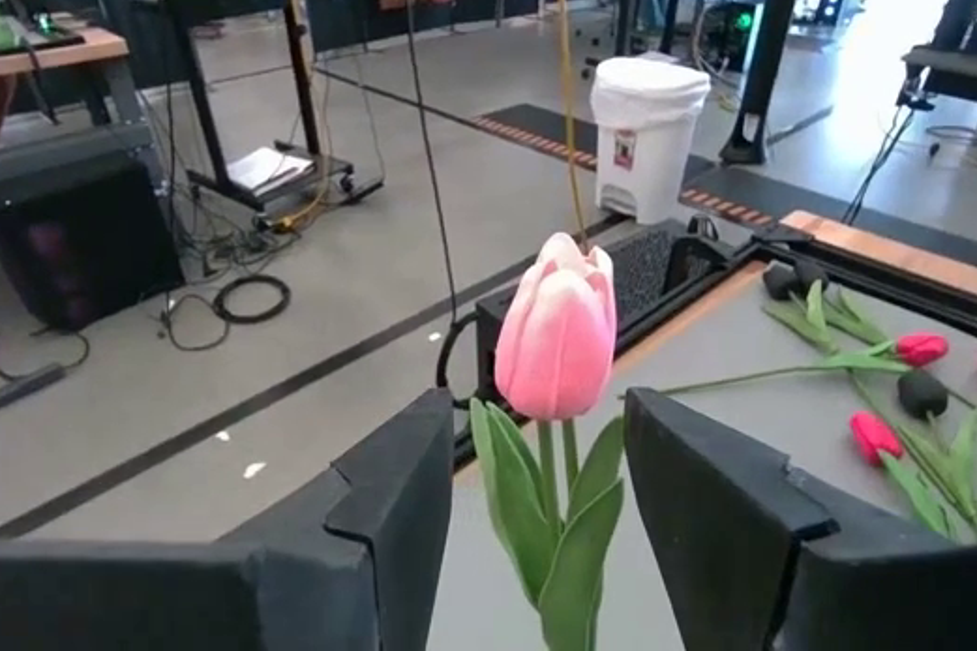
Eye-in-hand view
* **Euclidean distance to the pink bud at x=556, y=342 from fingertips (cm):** 5.7
